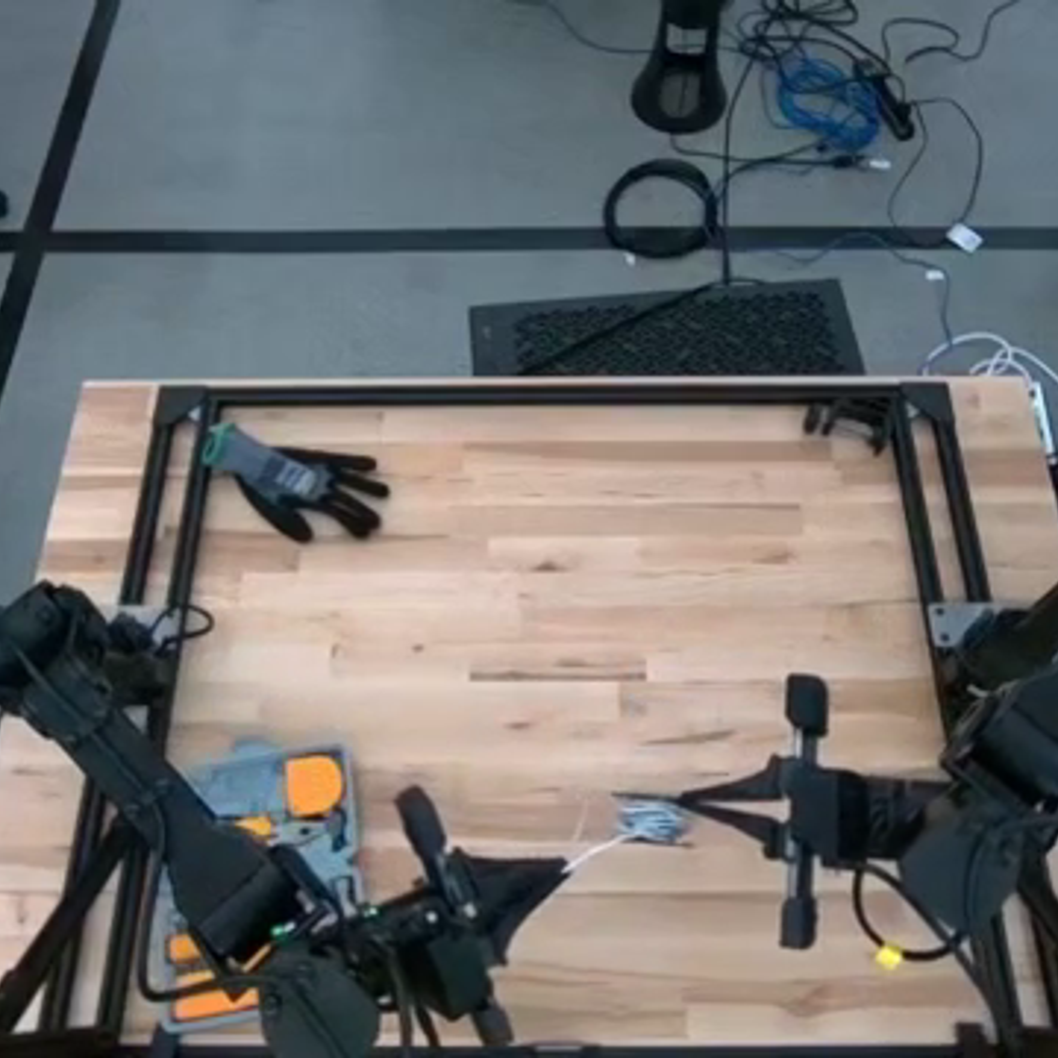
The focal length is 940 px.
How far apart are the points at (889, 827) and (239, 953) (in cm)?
42.8
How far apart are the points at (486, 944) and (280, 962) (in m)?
0.15
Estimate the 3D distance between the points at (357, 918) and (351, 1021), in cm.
10.1
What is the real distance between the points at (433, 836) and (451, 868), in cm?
4.4
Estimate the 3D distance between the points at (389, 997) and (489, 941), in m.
0.07
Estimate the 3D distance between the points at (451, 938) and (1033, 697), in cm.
40.2
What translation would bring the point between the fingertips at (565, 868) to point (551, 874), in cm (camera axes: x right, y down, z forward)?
-1.1, 0.0, -1.1
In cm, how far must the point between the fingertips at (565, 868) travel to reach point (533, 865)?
2.4
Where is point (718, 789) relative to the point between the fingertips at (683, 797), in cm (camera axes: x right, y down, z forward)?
2.3, -1.1, -1.5
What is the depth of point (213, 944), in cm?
58.6
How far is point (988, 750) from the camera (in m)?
0.60
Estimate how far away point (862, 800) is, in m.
0.61
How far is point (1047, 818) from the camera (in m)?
0.59
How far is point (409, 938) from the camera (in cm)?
55.8
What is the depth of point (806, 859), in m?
0.65
